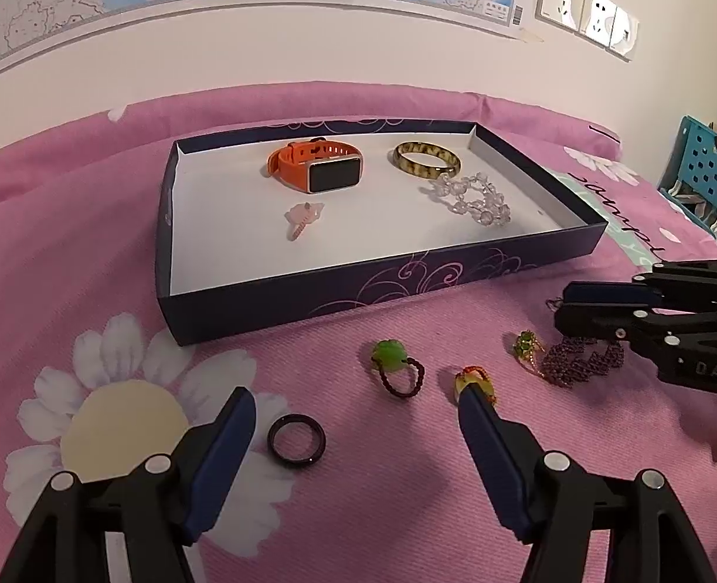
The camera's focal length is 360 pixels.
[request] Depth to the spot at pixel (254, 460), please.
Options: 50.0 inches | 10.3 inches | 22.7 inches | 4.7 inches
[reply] 4.7 inches
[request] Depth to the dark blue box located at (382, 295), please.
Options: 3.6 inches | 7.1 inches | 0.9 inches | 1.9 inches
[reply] 7.1 inches
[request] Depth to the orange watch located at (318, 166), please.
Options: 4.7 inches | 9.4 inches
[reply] 9.4 inches
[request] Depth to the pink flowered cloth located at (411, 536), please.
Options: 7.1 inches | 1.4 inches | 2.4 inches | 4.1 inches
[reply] 4.1 inches
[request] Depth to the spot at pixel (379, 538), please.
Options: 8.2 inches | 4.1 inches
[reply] 4.1 inches
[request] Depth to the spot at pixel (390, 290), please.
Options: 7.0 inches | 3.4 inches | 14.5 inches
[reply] 7.0 inches
